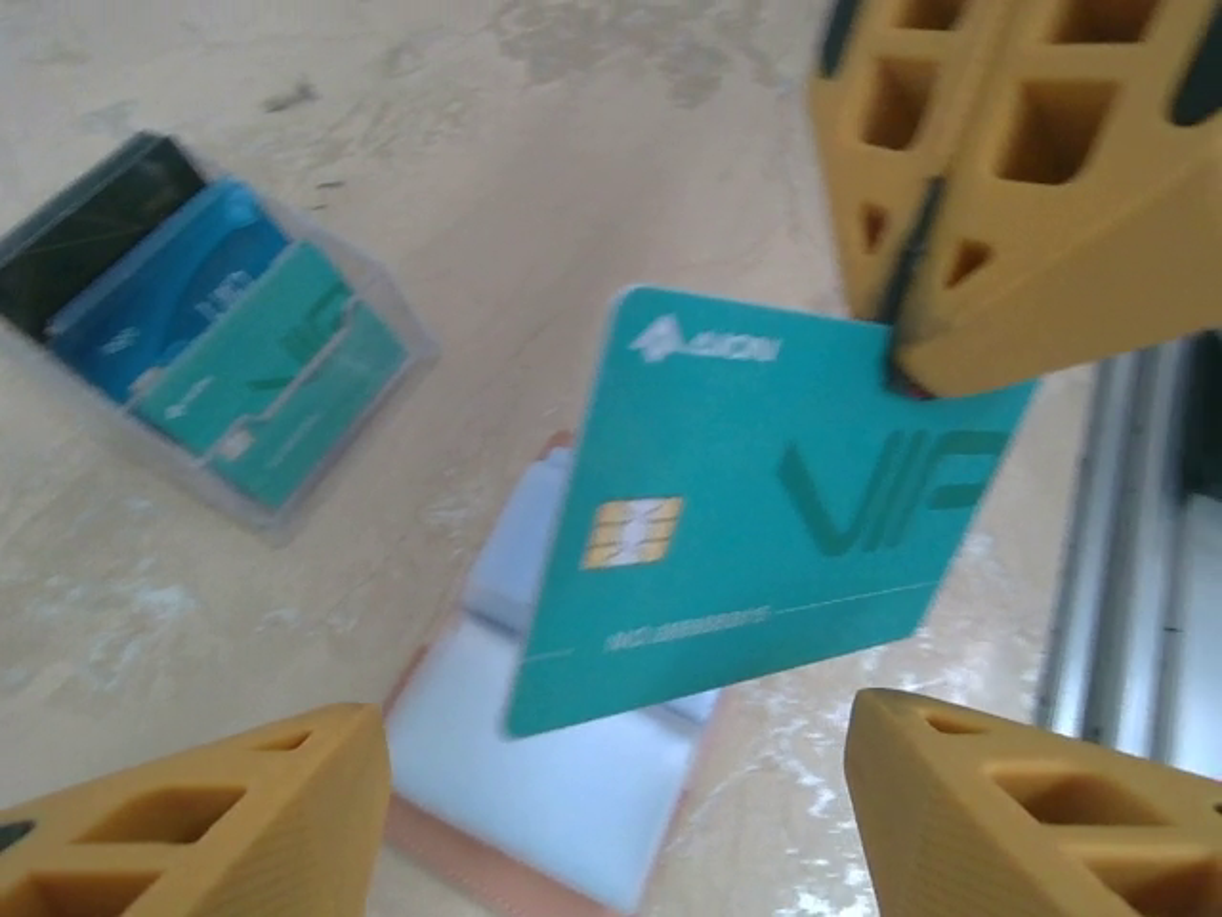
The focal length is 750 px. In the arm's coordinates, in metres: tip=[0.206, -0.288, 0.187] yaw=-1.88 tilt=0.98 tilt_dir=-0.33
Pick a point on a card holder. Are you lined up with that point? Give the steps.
Card holder: pixel (554, 784)
Spot straight below the gripper: (609, 725)
Offset right in the image ≈ -0.012 m
Offset up in the image ≈ 0.011 m, after correcting for the viewing angle (in raw pixels, the point is below the landing spot)
Image right, in the arm's axes = (cos(yaw), sin(yaw)) = (cos(-1.88), sin(-1.88)) = (-0.304, -0.953)
Image up, in the arm's axes = (-sin(yaw), cos(yaw)) = (0.953, -0.304)
Move = offset right × image right + offset up × image up = -0.012 × (-0.304, -0.953) + 0.011 × (0.953, -0.304) = (0.014, 0.008) m
New position = tip + move = (0.206, -0.288) + (0.014, 0.008) = (0.220, -0.280) m
Length of the move = √(0.014² + 0.008²) = 0.016 m
Lined up (within 0.02 m)? 0.016 < 0.02, so yes
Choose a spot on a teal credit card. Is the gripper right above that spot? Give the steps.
Teal credit card: pixel (764, 524)
Spot straight below the gripper: (609, 725)
Offset right in the image ≈ 0.018 m
Offset up in the image ≈ 0.022 m
Image right, in the arm's axes = (cos(yaw), sin(yaw)) = (cos(-1.88), sin(-1.88)) = (-0.304, -0.953)
Image up, in the arm's axes = (-sin(yaw), cos(yaw)) = (0.953, -0.304)
Move = offset right × image right + offset up × image up = 0.018 × (-0.304, -0.953) + 0.022 × (0.953, -0.304) = (0.015, -0.024) m
New position = tip + move = (0.206, -0.288) + (0.015, -0.024) = (0.221, -0.312) m
Length of the move = √(0.015² + (-0.024)²) = 0.028 m
Lined up (within 0.02 m)? 0.028 ≥ 0.02, so no
